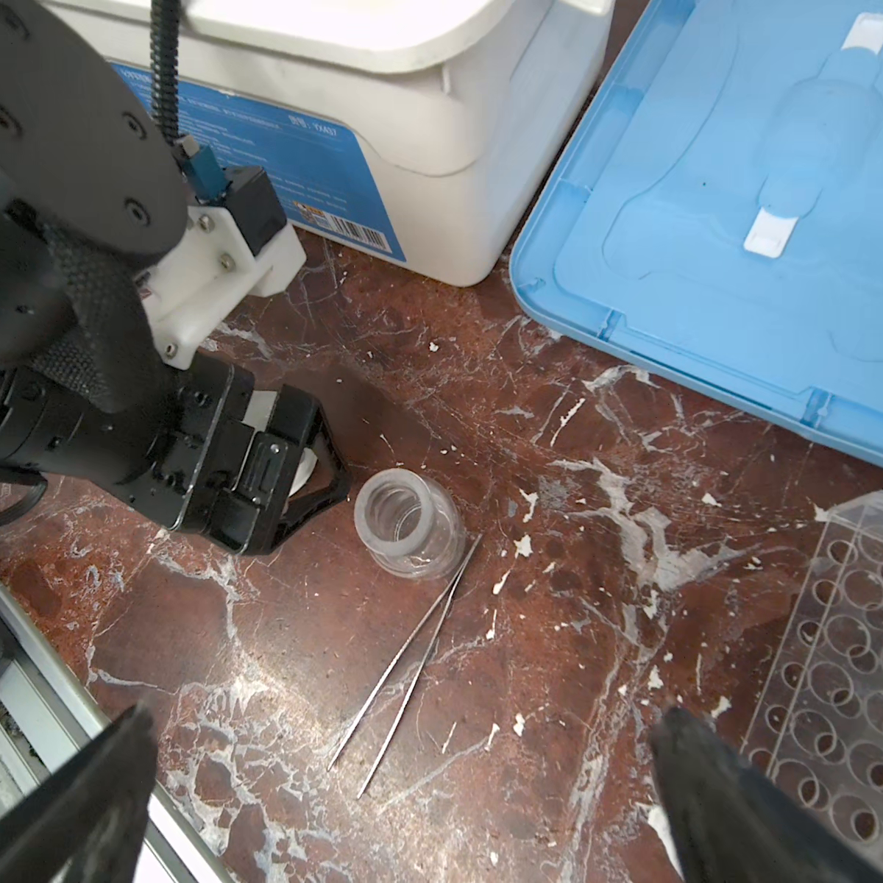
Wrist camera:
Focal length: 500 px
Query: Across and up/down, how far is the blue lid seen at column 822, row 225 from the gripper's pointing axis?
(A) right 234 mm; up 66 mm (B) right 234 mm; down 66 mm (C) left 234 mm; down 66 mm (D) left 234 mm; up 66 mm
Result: (A) right 234 mm; up 66 mm
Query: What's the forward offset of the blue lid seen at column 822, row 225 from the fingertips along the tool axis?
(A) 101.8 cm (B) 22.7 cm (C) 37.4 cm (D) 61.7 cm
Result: (B) 22.7 cm
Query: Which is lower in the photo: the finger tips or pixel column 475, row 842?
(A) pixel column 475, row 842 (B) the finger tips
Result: (A) pixel column 475, row 842
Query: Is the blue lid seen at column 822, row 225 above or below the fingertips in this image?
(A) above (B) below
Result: (A) above
